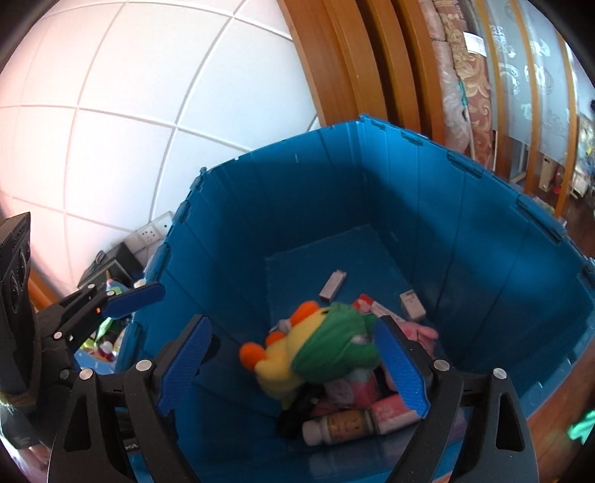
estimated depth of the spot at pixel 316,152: 19.3 inches
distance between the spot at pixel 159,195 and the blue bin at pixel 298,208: 19.7 inches
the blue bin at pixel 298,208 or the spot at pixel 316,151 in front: the spot at pixel 316,151
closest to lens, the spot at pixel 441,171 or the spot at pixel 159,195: the spot at pixel 441,171
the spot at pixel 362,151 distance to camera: 19.1 inches
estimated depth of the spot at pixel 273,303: 20.5 inches
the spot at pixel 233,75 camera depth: 20.8 inches
